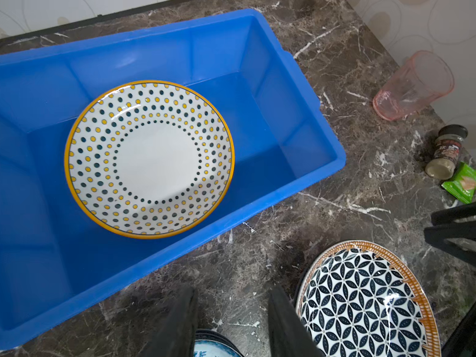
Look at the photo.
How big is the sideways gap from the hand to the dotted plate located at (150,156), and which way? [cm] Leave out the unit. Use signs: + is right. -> -11.0
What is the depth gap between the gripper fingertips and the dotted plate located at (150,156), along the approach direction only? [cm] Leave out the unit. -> 21.0
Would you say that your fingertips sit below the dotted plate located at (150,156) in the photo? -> yes
